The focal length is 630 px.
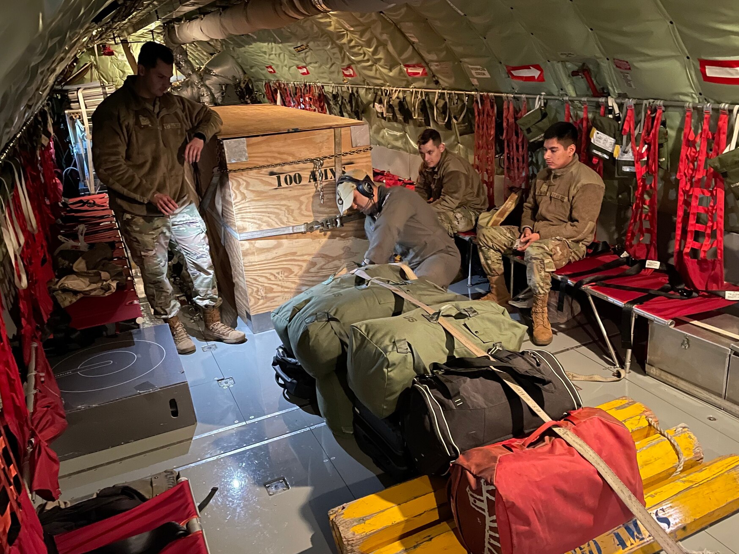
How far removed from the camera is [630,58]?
15.2 ft

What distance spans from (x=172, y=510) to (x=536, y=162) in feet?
16.0

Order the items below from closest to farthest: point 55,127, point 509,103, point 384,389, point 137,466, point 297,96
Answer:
point 384,389, point 137,466, point 509,103, point 55,127, point 297,96

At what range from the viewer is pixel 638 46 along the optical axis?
447cm

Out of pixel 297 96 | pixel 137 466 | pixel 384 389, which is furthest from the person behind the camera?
pixel 297 96

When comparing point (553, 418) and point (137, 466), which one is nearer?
point (553, 418)

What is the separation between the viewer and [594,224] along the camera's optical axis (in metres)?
5.05

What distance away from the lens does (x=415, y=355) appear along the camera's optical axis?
296cm

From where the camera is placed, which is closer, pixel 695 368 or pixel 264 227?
pixel 695 368

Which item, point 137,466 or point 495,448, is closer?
point 495,448

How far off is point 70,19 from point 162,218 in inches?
131

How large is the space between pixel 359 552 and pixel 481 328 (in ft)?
4.02

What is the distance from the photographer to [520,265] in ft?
19.2

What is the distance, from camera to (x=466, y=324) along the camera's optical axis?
3.22 metres

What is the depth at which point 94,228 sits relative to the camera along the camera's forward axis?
21.1ft

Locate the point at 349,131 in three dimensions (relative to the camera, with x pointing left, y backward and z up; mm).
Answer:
(165, -5411, 1241)

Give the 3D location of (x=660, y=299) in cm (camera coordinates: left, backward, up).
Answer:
(-201, -432, -16)

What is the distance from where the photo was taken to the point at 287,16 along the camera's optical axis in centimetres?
575

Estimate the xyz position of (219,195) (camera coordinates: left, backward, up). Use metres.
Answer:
(1.26, -5.39, 0.69)

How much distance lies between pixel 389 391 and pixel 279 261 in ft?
8.76

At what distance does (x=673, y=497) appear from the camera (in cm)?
284

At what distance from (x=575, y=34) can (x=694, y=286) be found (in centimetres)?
213

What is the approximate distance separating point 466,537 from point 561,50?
417cm
